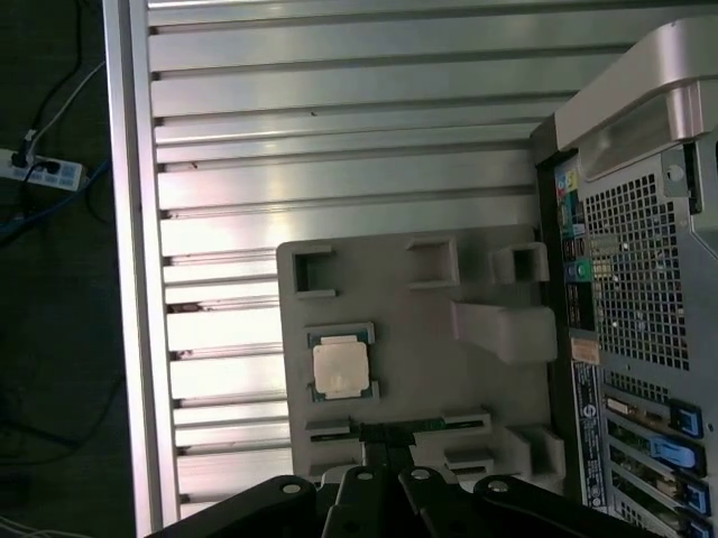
As for the grey tray at (431, 364) and pixel (19, 510), the farther away is pixel (19, 510).
In camera coordinates, pixel (122, 398) has a depth of 46.0 in.
Along the camera's viewing axis, the cpu at (339, 367) is 13.8 in out.
Weighing pixel (473, 355) against pixel (73, 242) for camera distance, the nearer is pixel (473, 355).
The z-distance from the camera to pixel (540, 93) is 15.1 in.
